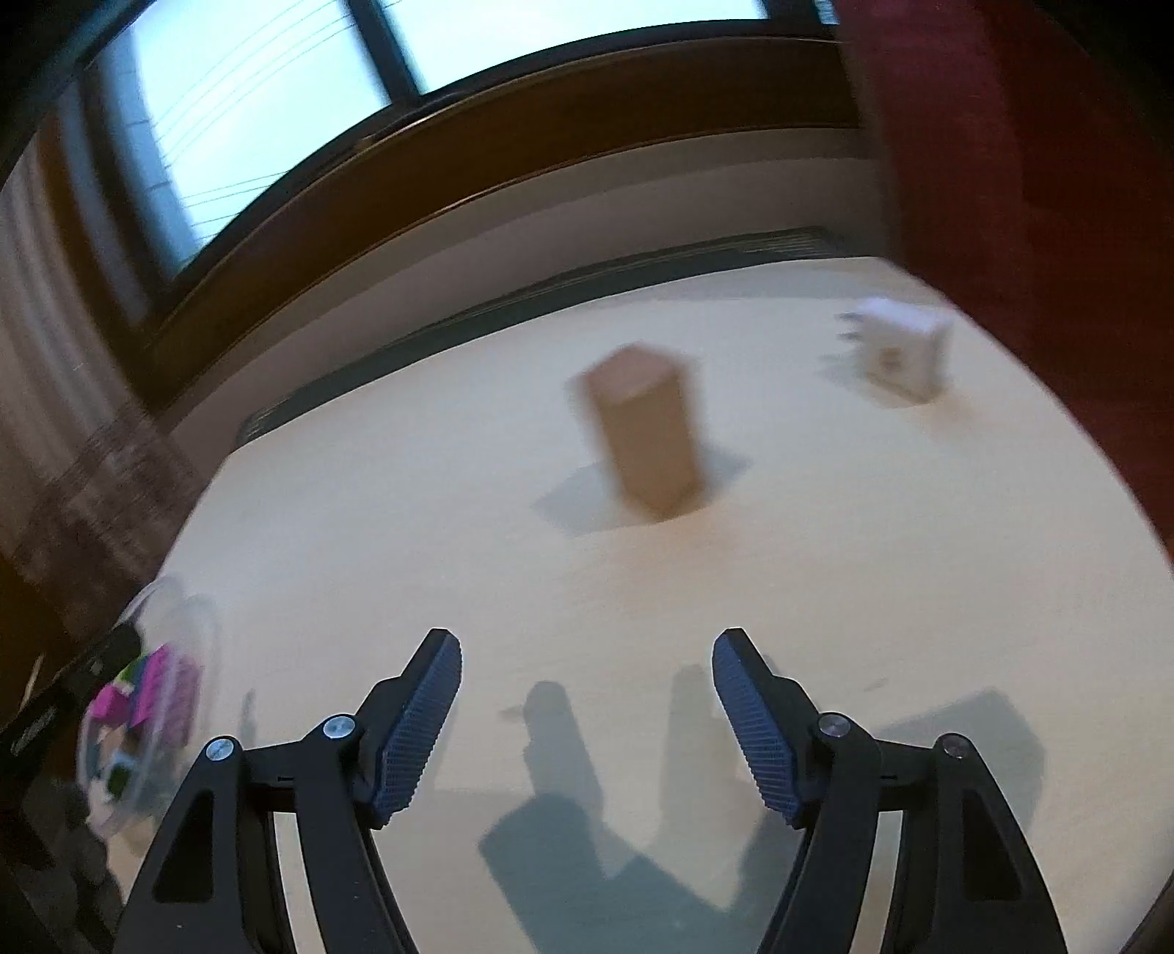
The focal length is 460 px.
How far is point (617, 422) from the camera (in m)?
0.153
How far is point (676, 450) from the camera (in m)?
0.167
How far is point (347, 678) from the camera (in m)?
0.171
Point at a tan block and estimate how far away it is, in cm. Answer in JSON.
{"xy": [637, 392], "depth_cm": 14.4}
